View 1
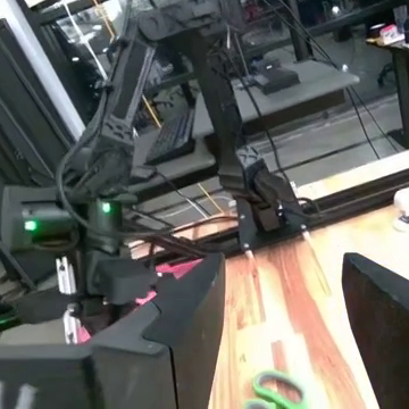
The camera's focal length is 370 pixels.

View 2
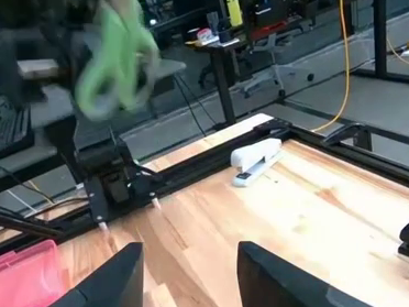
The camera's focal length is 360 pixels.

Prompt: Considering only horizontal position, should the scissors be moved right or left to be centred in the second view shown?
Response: right

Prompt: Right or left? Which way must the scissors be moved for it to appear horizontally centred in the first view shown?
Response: left

